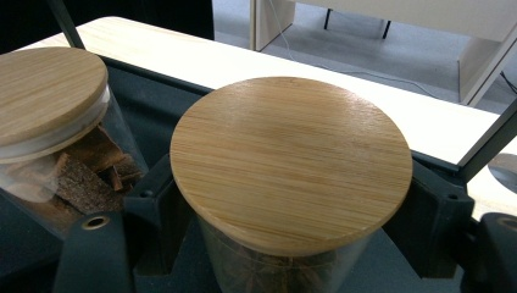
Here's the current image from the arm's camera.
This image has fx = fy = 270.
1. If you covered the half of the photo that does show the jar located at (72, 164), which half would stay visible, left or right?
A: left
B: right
B
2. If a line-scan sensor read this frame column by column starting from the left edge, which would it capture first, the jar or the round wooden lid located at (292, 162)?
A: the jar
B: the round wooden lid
A
